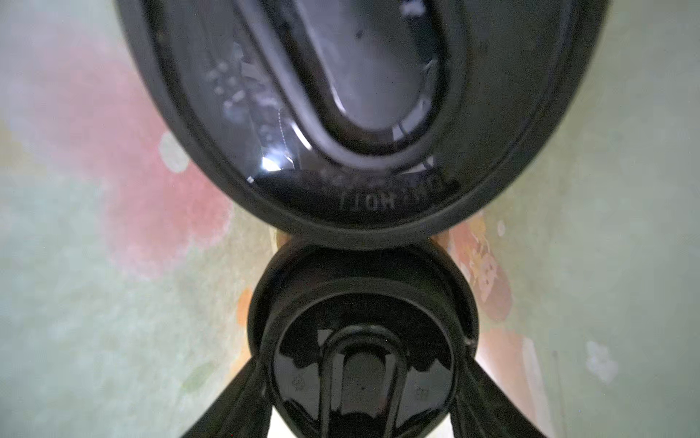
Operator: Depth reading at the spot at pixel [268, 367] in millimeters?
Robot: 73 mm
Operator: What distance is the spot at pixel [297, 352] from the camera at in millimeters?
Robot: 71 mm
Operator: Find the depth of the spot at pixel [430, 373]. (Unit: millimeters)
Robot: 73 mm
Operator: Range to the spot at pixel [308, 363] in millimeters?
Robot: 72 mm
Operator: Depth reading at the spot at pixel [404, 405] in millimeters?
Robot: 76 mm
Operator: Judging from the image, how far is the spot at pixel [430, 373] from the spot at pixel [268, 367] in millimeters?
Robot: 48 mm
